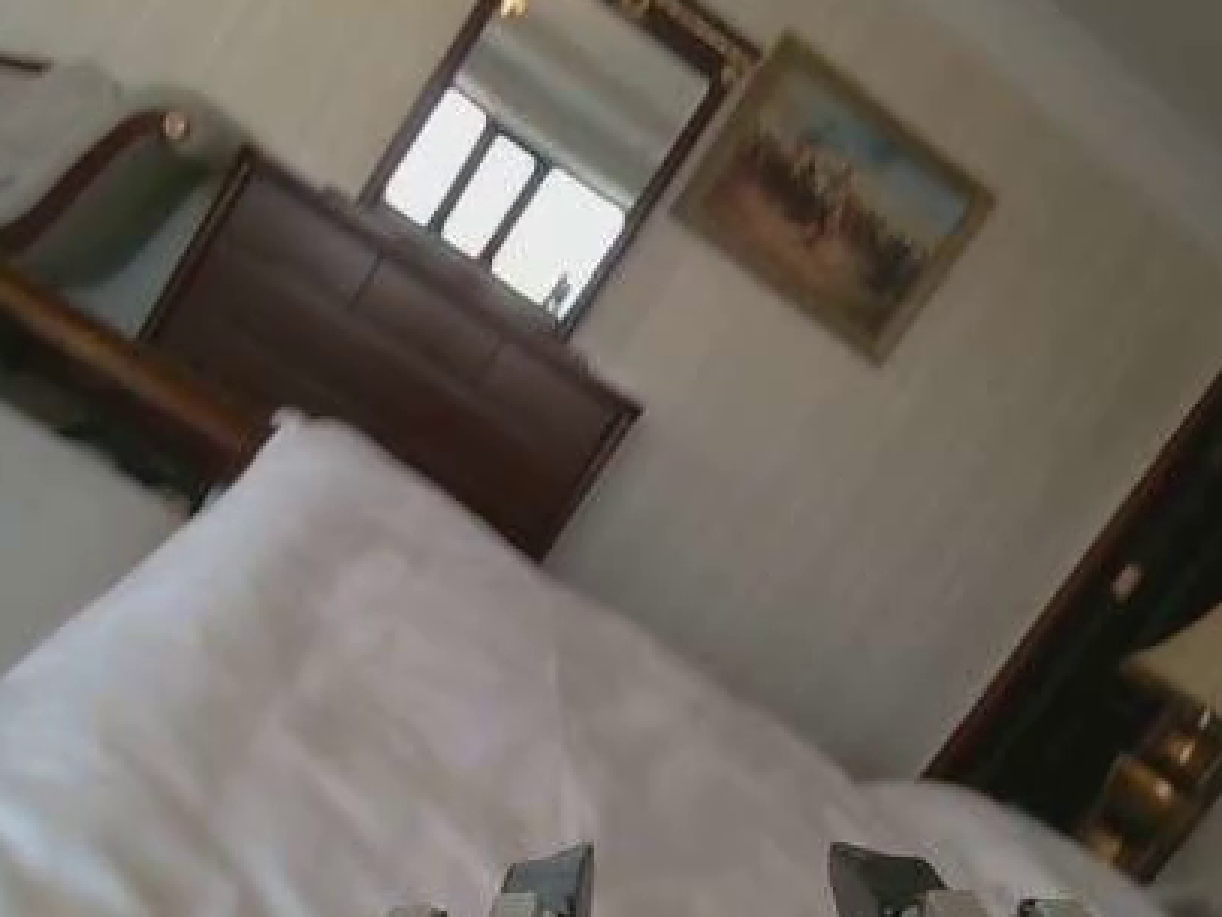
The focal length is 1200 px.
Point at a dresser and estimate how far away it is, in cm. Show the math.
Location: (309, 303)
Edges: (194, 241), (600, 467)
Apparent size = sqrt((600 - 194)**2 + (467 - 241)**2) = 465 px
Physical size ~ 111.5 cm
Depth = focal length * physical size / apparent size = 1200 * 111.5 / 465 = 287.7 cm
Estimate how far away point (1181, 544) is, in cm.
371.9
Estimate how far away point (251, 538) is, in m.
1.023
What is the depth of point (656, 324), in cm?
348.1
